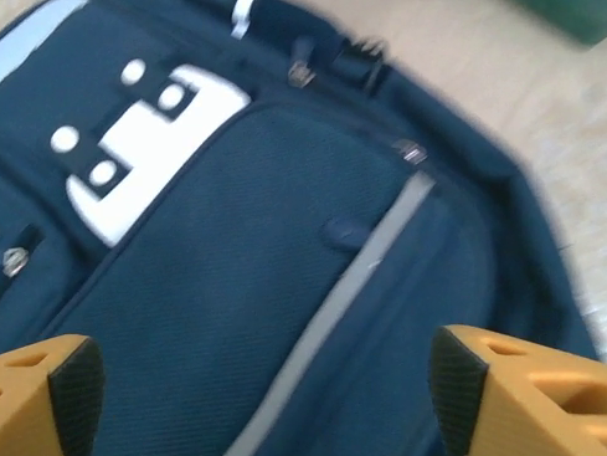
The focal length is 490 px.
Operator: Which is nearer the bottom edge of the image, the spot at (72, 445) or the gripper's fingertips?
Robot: The spot at (72, 445)
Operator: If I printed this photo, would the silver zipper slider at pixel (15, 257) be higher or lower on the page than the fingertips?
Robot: Higher
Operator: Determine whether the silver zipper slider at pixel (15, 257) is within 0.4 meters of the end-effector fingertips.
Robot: Yes
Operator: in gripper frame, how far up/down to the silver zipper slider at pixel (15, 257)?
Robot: Down 0.086 meters
